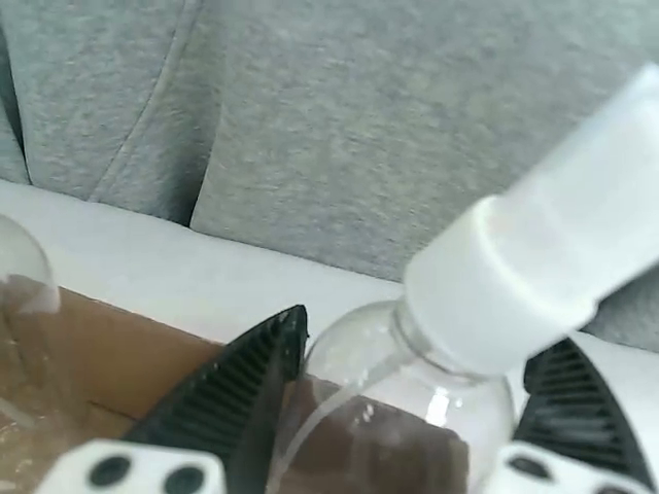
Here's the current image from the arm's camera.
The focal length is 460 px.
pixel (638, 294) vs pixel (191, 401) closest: pixel (191, 401)
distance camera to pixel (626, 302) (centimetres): 25
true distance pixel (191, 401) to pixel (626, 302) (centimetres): 25
